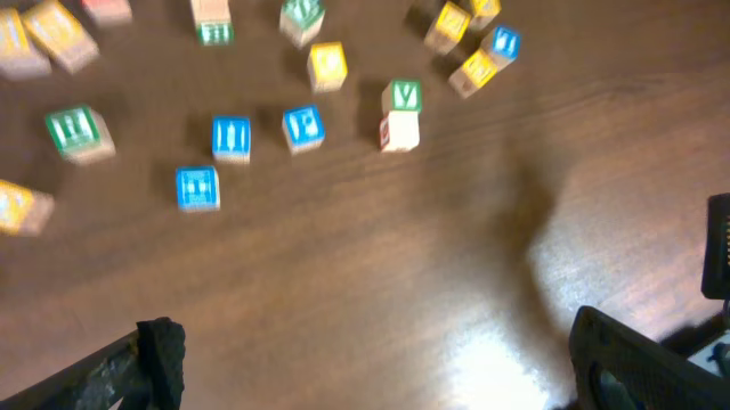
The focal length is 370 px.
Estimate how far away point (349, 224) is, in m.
0.368
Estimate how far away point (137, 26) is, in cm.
33.4
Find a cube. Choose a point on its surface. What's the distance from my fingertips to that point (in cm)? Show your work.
Where the fingertips would meet: at (361, 336), depth ≈ 9.5 cm
Cube: at (76, 125), depth ≈ 28.7 cm
Forward = object depth − fingertip depth = 28.7 − 9.5 = 19.2 cm
Right of the fingertips ≈ -22.5 cm
Down from the fingertips ≈ -9.6 cm
Total distance = √(forward² + right² + down²) = √(19.2² + (-22.5)² + (-9.6)²) = 31.1 cm
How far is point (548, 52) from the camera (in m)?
0.455
